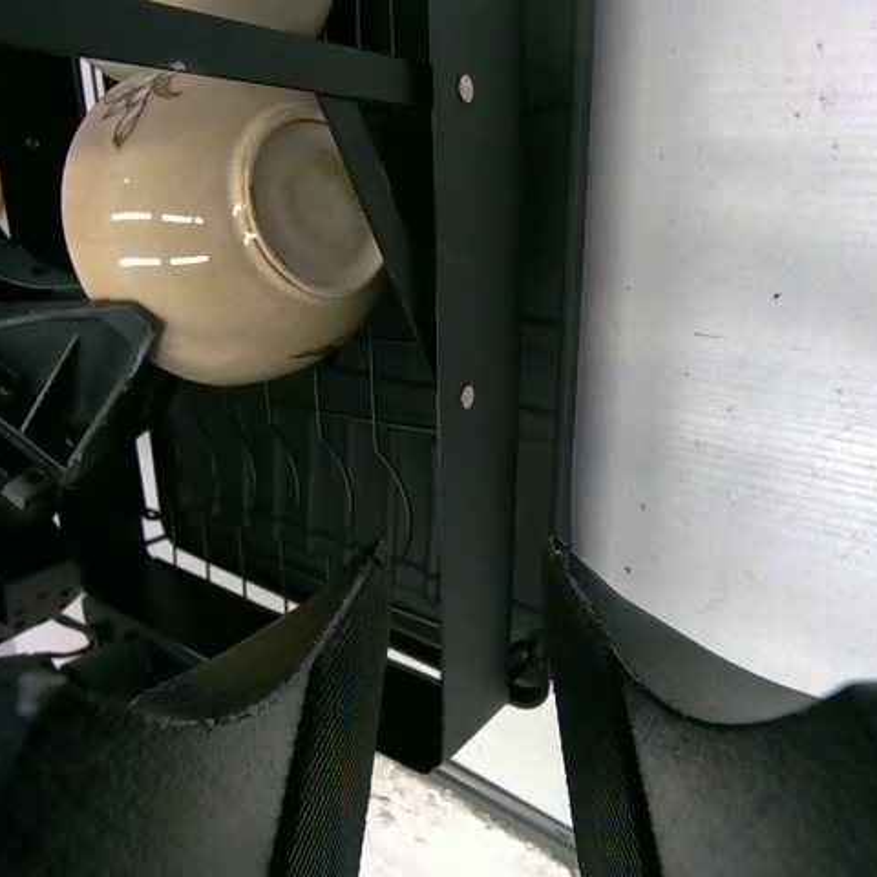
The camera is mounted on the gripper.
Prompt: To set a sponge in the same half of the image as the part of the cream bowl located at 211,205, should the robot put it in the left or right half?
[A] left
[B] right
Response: [A]

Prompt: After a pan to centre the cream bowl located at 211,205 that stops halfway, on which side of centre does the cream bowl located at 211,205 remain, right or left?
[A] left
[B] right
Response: [A]

